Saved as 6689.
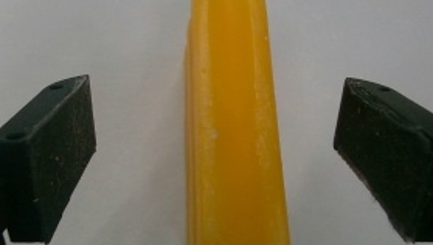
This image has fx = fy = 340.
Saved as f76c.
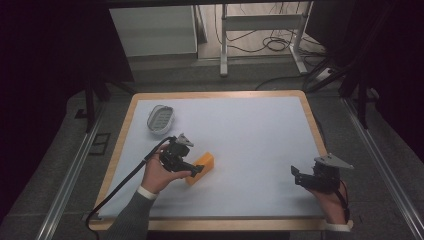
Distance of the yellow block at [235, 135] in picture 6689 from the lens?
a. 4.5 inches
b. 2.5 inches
a. 4.5 inches

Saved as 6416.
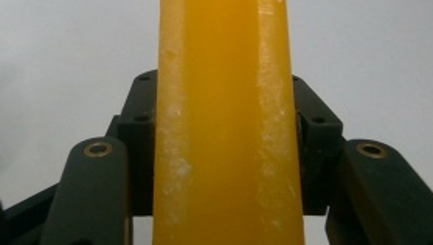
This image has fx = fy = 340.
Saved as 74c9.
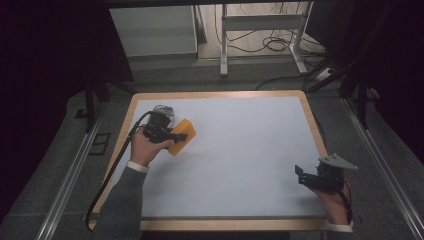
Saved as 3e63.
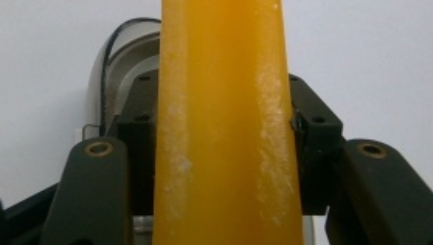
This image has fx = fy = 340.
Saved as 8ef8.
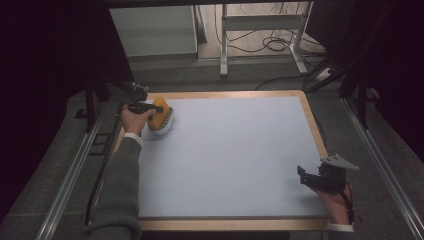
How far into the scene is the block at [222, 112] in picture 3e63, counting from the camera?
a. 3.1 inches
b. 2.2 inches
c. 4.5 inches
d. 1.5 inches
a. 3.1 inches

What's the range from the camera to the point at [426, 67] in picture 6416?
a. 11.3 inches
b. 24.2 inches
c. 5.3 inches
a. 11.3 inches

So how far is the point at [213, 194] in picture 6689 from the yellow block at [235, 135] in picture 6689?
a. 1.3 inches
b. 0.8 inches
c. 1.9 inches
b. 0.8 inches

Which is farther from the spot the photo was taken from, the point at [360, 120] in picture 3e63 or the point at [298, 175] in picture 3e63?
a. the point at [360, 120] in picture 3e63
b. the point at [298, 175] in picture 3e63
a. the point at [360, 120] in picture 3e63

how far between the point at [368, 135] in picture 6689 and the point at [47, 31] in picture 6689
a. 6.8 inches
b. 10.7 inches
a. 6.8 inches

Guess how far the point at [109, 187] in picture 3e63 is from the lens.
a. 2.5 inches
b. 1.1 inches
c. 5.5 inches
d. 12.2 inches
a. 2.5 inches

